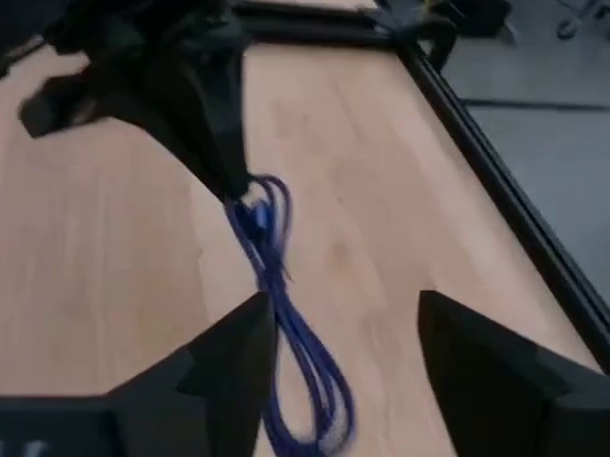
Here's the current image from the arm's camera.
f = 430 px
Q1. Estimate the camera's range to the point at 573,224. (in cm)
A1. 178.1

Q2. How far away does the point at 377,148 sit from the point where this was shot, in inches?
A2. 17.8

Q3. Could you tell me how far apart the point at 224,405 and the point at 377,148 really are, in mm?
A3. 413

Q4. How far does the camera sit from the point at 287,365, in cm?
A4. 28.9

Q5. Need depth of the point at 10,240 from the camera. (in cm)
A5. 30.1

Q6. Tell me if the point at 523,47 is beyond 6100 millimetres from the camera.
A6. nope

